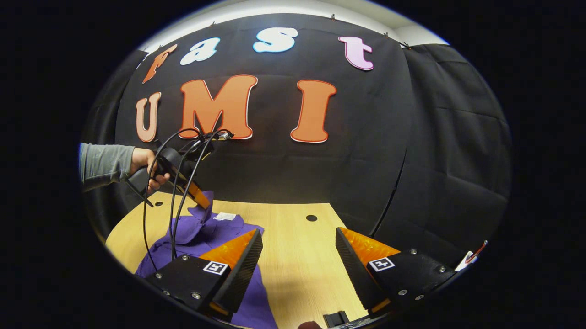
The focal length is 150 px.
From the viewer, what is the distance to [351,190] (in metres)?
0.77

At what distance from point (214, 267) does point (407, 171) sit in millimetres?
826

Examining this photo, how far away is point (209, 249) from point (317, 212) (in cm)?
53.3

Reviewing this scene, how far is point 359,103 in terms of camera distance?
0.54 m

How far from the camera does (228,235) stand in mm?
457

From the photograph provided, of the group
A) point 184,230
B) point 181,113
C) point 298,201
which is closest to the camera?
point 184,230

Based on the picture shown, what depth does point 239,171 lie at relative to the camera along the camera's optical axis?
2.073ft

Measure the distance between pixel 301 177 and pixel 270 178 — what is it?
0.464 ft

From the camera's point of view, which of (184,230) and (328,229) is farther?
(328,229)

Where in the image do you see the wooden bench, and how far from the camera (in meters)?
(293,255), 0.398 meters

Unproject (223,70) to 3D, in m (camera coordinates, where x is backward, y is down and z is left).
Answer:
(-0.408, -0.452, 0.287)

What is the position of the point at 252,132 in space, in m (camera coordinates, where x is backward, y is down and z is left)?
(-0.551, -0.162, 0.164)

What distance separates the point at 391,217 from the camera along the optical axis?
0.69 meters

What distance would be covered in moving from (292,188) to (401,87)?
832mm

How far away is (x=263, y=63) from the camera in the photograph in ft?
1.39

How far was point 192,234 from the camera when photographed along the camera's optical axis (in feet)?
1.25

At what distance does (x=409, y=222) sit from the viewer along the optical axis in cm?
57.2

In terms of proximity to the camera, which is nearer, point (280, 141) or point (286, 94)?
point (286, 94)
